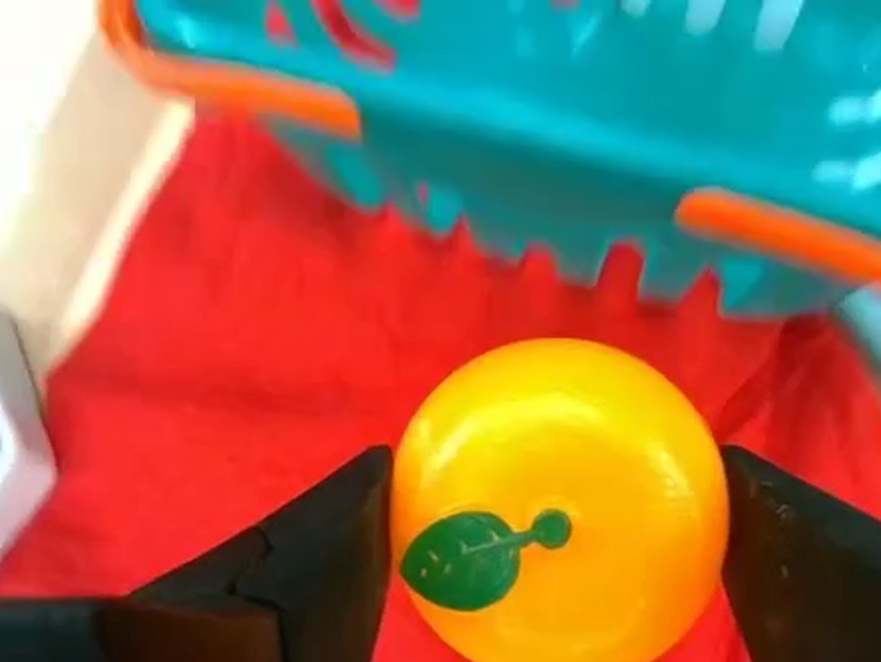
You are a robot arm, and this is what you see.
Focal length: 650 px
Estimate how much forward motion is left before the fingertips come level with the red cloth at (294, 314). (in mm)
118 millimeters
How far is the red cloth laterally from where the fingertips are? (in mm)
Left: 77 millimeters
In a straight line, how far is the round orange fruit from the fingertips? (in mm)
22 millimeters
